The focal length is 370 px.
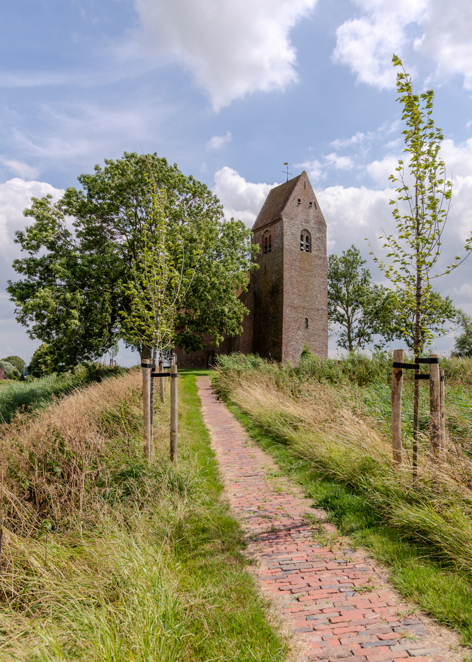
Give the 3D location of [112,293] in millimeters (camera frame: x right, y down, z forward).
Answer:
(-6905, -2113, 20766)

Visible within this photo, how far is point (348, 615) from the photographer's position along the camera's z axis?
287 centimetres

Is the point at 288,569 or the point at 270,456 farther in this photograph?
the point at 270,456

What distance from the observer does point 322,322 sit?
31.4 meters

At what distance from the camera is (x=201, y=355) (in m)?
35.0

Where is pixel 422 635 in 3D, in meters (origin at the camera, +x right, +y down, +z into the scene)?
(1.34, 2.19, 2.66)

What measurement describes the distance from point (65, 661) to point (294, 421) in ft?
20.9

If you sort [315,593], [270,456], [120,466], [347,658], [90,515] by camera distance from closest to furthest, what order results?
[347,658] < [315,593] < [90,515] < [120,466] < [270,456]

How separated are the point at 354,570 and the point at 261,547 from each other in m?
0.94

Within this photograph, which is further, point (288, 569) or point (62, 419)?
point (62, 419)

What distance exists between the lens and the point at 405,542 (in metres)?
3.79

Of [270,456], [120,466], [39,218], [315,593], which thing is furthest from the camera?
[39,218]

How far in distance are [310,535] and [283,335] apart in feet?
82.9

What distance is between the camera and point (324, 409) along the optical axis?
25.4 ft

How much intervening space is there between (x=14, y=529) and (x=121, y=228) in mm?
20191

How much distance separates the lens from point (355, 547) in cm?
383

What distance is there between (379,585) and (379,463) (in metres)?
2.10

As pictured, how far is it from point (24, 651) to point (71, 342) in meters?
18.2

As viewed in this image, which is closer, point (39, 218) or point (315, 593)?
point (315, 593)

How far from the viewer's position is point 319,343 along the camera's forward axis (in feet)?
101

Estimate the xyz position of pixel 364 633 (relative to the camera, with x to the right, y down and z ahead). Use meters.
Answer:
(0.93, 2.20, 2.69)

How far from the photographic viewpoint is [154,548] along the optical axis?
3.48 meters

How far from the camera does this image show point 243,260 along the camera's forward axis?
84.4 ft
